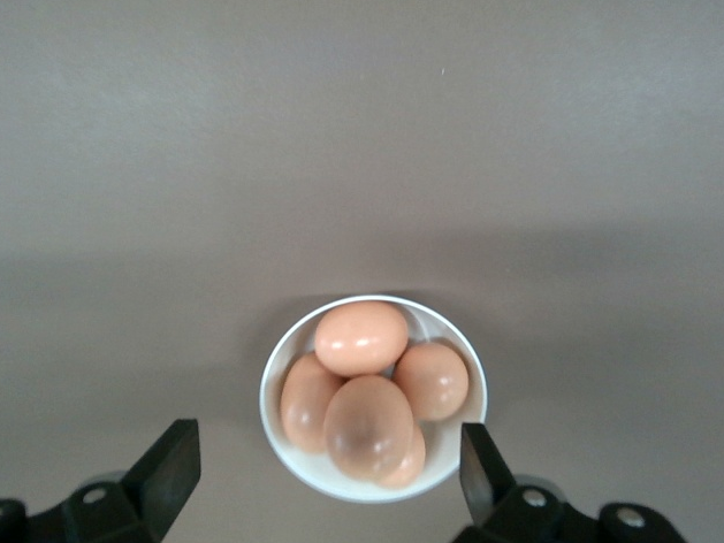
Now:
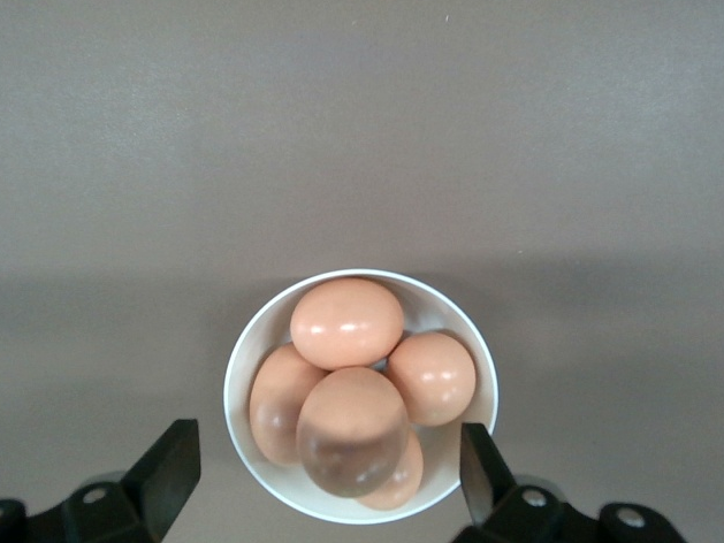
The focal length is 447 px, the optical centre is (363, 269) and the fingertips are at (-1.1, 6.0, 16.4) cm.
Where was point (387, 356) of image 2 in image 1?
[394, 363]
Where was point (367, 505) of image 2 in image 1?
[381, 486]
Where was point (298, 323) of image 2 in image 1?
[321, 339]
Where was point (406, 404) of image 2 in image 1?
[411, 404]
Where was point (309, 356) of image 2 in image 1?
[330, 366]
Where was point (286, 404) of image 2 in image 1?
[312, 405]
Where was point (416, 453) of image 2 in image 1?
[419, 442]
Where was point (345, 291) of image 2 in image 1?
[360, 312]
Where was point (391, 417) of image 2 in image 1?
[399, 416]
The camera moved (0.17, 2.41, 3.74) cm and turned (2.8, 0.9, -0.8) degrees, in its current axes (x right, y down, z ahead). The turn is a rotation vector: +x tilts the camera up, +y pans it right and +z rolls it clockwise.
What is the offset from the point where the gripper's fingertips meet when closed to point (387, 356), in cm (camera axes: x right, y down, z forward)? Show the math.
In image 1: (394, 363)
Lens distortion: small
Without the rotation = (394, 363) rotated by (-2.8, -0.9, 0.8) degrees = (386, 386)
Shift in y = 386 - 356 = 30 px
Pixels from centre = 386 - 269 = 117 px
Depth = (focal length · move down - pixels from centre · move ahead) / shift = (447 · 2.41 - 117 · 3.74) / 30 = (1077.27 - 437.58) / 30 = 639.69 / 30 = 21.3 cm
Right of the camera = (x - centre x) · depth / focal length = (387 - 363) · 21.3 / 447 = 1.1 cm
Down from the camera = (y - centre y) · depth / focal length = (356 - 269) · 21.3 / 447 = 4.1 cm
Offset = (right, down, depth) - fingertips = (1.1, 4.1, 21.3) - (-1.1, 6.0, 16.4) = (2.2, -1.9, 4.9) cm
Is that point where the fingertips would close? no
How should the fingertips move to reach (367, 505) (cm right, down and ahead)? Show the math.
In image 1: (381, 486)
Lens distortion: small
Without the rotation = (381, 486) rotated by (-2.8, -0.9, 0.8) degrees = (371, 514)
Shift in y = 514 - 505 = 9 px, too small to triangulate
Estimated depth ≈ 19.7 cm
Right of the camera = (x - centre x) · depth / focal length = (367 - 363) · 19.7 / 447 = 0.2 cm
Down from the camera = (y - centre y) · depth / focal length = (505 - 269) · 19.7 / 447 = 10.4 cm
Offset = (right, down, depth) - fingertips = (0.2, 10.4, 19.7) - (-1.1, 6.0, 16.4) = (1.3, 4.4, 3.3) cm
Is that point where the fingertips would close? no
